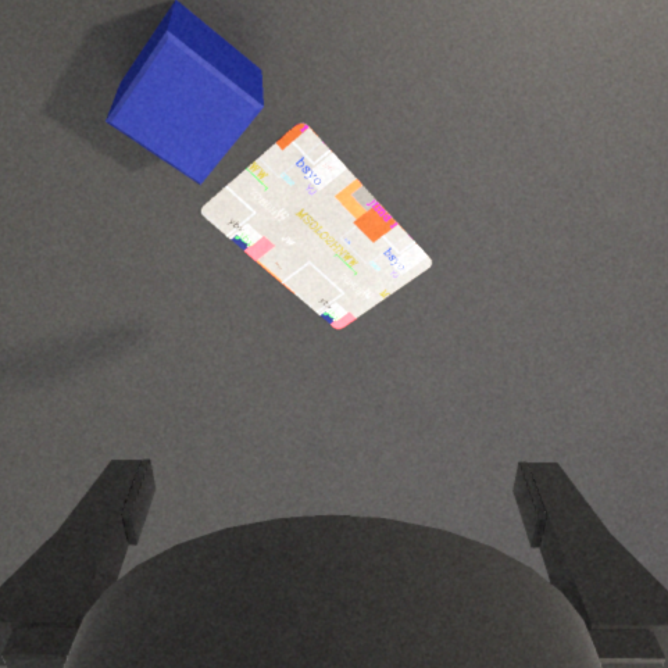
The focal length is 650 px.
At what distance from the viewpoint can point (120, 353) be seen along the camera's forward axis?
29.6 cm

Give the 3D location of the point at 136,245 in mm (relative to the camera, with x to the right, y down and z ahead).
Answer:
(-79, -35, 259)

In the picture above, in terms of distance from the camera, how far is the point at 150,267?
26.7cm

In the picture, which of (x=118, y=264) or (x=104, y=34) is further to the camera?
(x=118, y=264)

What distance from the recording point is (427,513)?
41.0 centimetres

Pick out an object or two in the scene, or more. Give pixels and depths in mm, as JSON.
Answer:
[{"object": "cube", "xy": [188, 95], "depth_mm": 189}, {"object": "card", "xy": [315, 228], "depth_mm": 262}]

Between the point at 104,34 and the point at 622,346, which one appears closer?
the point at 104,34

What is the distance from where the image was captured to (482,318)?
11.99 inches

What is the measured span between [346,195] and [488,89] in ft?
0.209

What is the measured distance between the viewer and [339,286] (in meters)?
0.282

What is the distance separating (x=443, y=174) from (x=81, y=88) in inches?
5.25

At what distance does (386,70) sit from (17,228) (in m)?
0.150

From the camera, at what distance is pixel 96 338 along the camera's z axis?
28.8 centimetres

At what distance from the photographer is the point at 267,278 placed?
0.907 feet

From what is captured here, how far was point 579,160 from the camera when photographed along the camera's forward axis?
25.4 centimetres

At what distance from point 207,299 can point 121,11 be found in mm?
116

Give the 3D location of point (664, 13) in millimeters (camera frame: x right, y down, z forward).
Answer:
(112, -109, 221)

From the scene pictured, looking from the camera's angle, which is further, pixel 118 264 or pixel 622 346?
pixel 622 346
